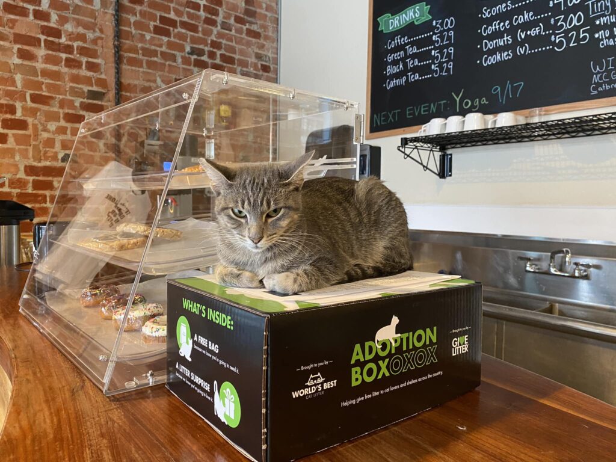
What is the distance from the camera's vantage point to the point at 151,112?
1002mm

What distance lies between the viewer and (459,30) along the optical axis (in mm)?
2217

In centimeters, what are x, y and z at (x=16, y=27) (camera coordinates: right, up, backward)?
(-171, 119, -240)

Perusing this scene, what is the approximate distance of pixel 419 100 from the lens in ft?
7.95

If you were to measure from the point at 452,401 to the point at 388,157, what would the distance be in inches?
81.4

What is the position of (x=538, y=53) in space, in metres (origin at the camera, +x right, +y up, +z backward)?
(1.06, 0.82, -1.89)

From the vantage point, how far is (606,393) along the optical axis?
128 cm

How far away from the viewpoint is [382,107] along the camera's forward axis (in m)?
2.65

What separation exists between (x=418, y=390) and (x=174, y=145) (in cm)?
66

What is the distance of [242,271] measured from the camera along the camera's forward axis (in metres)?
0.78

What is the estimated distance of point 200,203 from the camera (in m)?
1.02

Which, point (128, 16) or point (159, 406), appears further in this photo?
point (128, 16)

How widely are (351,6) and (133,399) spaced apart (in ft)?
9.75

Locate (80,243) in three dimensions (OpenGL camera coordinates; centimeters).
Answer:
(-63, -4, -113)

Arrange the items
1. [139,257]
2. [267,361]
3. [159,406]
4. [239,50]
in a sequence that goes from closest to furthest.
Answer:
1. [267,361]
2. [159,406]
3. [139,257]
4. [239,50]

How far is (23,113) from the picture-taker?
2.45 meters

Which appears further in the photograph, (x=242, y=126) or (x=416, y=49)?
(x=416, y=49)

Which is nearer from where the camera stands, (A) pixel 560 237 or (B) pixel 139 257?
(B) pixel 139 257

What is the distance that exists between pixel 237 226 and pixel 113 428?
0.42 meters

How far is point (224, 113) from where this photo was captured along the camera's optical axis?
2.98ft

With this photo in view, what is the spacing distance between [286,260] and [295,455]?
1.26ft

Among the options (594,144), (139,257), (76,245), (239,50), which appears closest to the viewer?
(139,257)

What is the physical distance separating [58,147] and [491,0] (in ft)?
8.62
